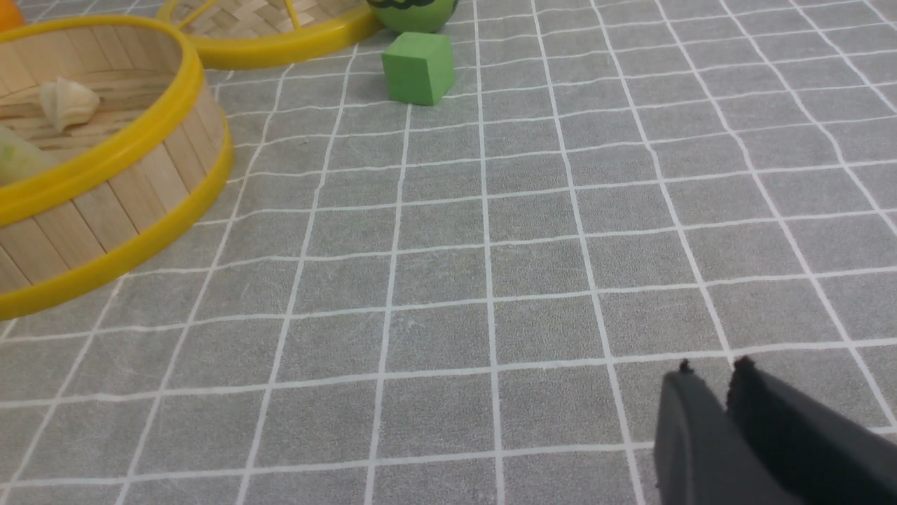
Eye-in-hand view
Can you work out the 3D position of the pale dumpling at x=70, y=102 relative to the camera? Please use x right, y down, z forward and give the numbers in cm. [-25.4, -10.5, 41.4]
